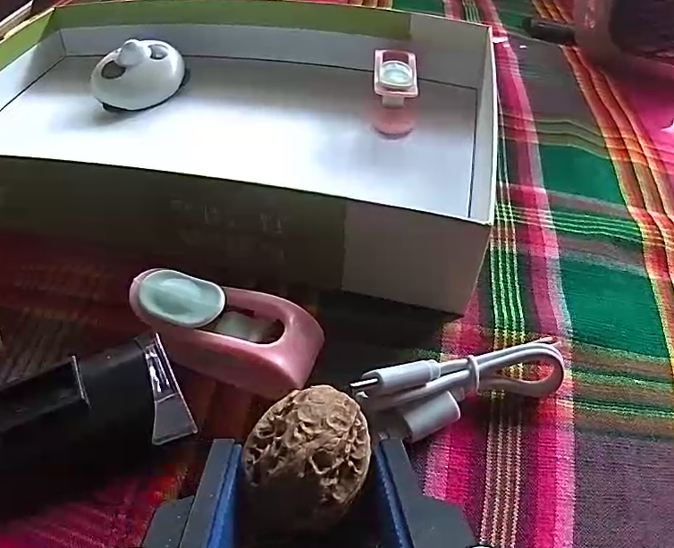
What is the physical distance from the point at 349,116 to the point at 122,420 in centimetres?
16.2

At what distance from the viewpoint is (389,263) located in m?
0.150

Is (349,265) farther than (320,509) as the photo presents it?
Yes

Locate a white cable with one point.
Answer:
(467,377)

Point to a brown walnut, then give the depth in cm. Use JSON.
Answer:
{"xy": [306, 458], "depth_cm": 9.9}

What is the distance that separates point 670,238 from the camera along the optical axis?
185mm

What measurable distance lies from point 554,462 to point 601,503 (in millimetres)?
17

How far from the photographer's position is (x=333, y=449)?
0.333ft

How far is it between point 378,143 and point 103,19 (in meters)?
0.176

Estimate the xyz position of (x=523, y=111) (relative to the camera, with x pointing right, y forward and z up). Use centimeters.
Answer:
(9.0, 24.6, 7.9)

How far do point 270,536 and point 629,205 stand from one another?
0.602 feet

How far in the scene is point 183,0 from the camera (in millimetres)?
249

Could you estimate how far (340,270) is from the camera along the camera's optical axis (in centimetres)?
15.8

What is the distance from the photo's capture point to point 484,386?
139 millimetres

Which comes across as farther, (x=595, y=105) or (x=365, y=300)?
(x=595, y=105)

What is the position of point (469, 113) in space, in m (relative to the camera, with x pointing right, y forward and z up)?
(0.060, 0.234, 0.072)

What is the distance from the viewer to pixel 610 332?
15.5 cm

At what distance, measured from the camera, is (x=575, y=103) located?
0.845ft

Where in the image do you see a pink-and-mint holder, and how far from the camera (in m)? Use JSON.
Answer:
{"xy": [225, 328], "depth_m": 0.129}

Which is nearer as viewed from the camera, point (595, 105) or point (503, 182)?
point (503, 182)
